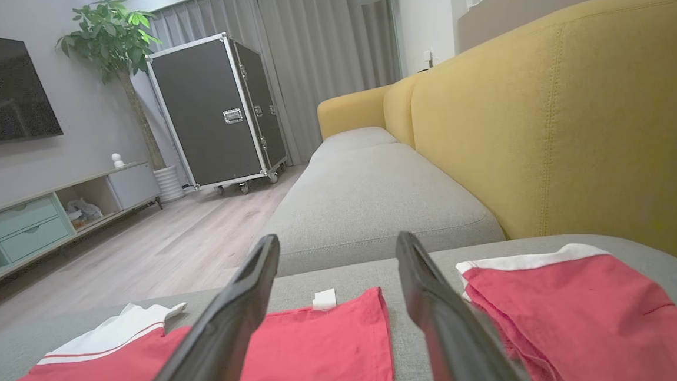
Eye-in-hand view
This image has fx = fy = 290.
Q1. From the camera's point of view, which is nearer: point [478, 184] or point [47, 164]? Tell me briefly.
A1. It looks like point [478, 184] is nearer.

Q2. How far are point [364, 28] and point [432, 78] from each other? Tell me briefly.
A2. Around 2.64 m, point to point.

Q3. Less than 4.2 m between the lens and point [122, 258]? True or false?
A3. True.

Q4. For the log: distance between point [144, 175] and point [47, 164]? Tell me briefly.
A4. About 0.69 m apart.

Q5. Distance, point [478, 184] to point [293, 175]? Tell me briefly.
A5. I get 2.50 m.

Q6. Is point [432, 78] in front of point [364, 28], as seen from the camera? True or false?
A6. True.

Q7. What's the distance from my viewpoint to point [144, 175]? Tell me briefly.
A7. It's about 2.70 m away.

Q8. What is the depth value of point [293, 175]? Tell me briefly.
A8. It's 3.08 m away.

